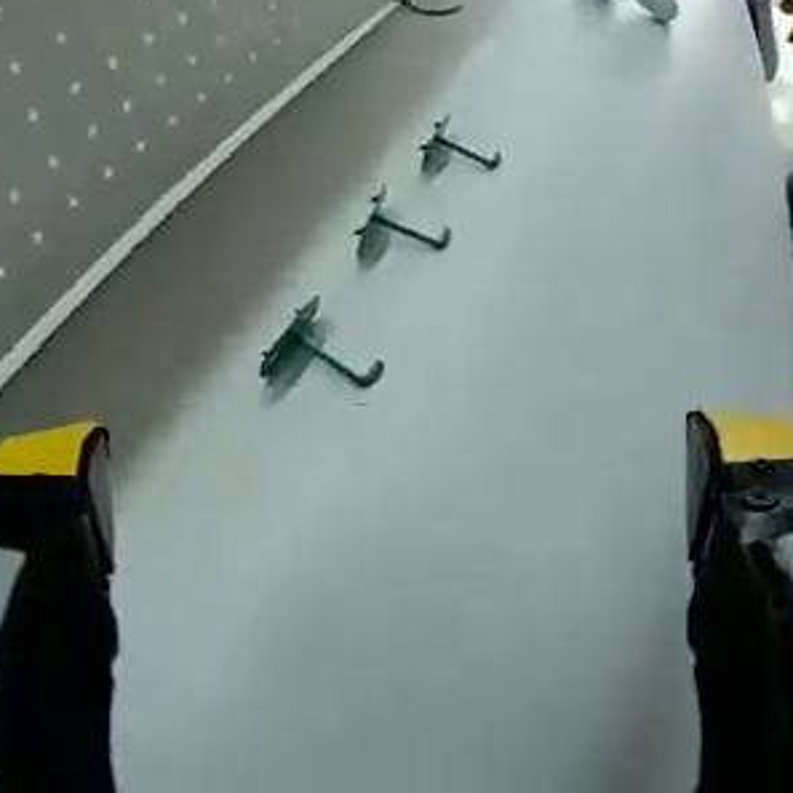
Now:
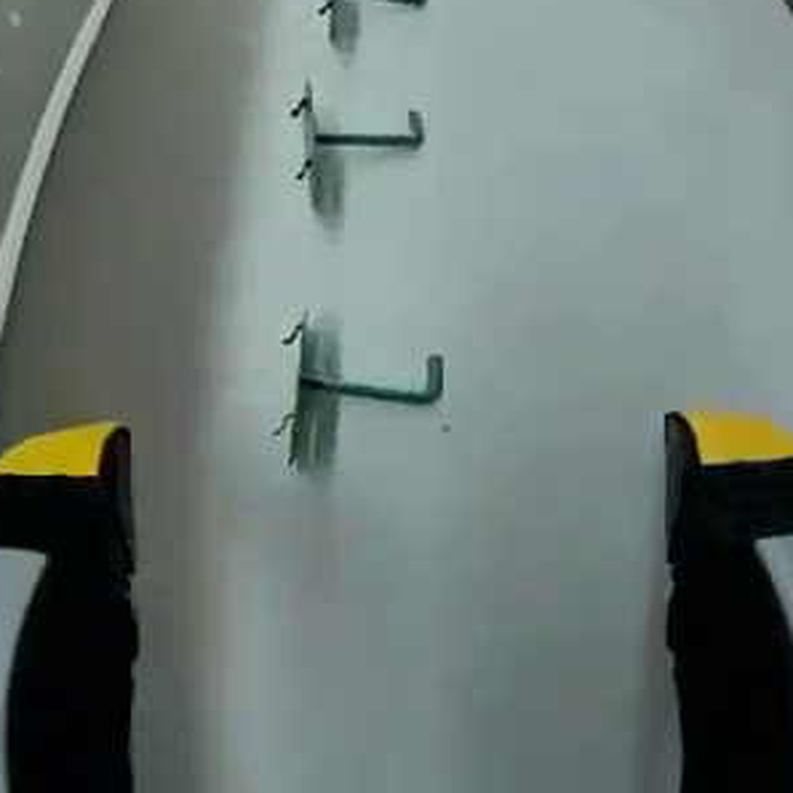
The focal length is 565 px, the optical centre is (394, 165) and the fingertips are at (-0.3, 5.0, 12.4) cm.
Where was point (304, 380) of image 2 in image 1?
[294, 335]
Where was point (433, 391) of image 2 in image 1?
[369, 380]
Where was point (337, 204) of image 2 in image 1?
[373, 262]
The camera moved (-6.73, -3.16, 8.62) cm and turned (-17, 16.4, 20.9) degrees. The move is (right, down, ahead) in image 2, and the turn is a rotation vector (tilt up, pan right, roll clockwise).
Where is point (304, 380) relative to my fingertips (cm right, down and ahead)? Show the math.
Match in image 1: (294, 335)
Lens distortion: small
Without the rotation = (294, 335) rotated by (17, -16.4, -20.9) degrees = (168, 226)
Disparity in y = 226 - 380 = -154 px
Pixels from centre = 226 - 165 = 61 px
Depth = (focal length × move down - pixels from centre × move ahead) / disparity = (565 × (-3.16) - 61 × 8.62) / (-154) = (-1785.4 - 525.82) / (-154) = -2311.22 / (-154) = 15.0 cm
Right of the camera ≈ -2.6 cm
Down from the camera ≈ 6.1 cm
From the fingertips = (right, down, depth) - fingertips = (-2.6, 6.1, 15.0) - (-0.3, 5.0, 12.4) = (-2.3, 1.1, 2.6) cm
Would the fingertips close on that exact spot? no
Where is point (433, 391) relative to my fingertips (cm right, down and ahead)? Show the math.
Match in image 1: (369, 380)
Lens distortion: small
Without the rotation = (369, 380) rotated by (17, -16.4, -20.9) degrees = (258, 234)
Disparity in x = 258 - 433 = -175 px
Pixels from centre = 258 - 394 = -136 px
Depth = (focal length × move right - pixels from centre × move ahead) / disparity = (565 × (-6.73) - (-136) × 8.62) / (-175) = (-3802.45 - (-1172.32)) / (-175) = -2630.13 / (-175) = 15.0 cm
Right of the camera ≈ 1.1 cm
Down from the camera ≈ 6.3 cm
From the fingertips = (right, down, depth) - fingertips = (1.1, 6.3, 15.0) - (-0.3, 5.0, 12.4) = (1.4, 1.3, 2.6) cm
Would the fingertips close on that exact spot? no
